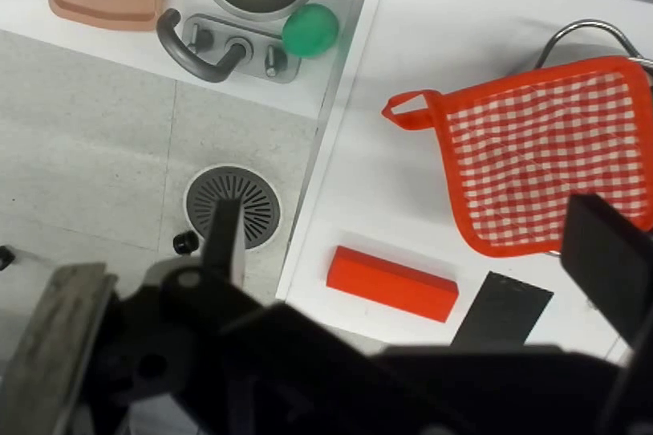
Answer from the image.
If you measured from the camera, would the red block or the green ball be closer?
red block

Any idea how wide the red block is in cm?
3.2

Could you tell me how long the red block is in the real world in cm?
9.3

